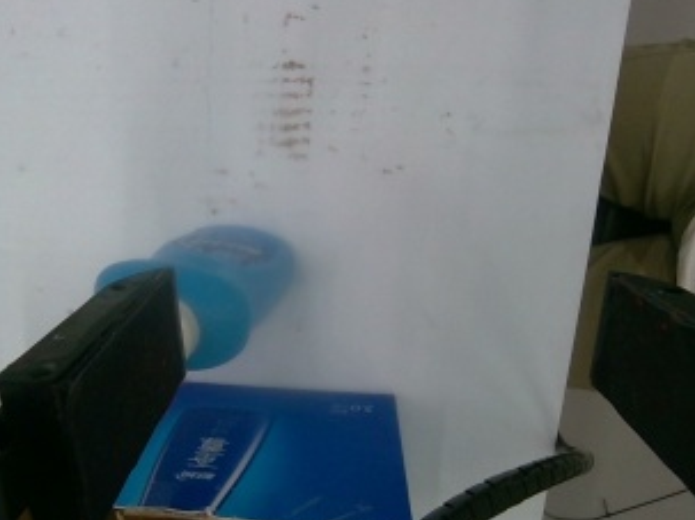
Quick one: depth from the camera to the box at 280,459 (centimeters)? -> 30.8
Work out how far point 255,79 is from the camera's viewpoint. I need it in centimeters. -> 36.8
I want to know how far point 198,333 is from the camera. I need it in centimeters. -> 22.3
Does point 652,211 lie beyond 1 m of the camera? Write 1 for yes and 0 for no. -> 0
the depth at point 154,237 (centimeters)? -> 39.0
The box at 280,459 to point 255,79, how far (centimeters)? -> 26.8
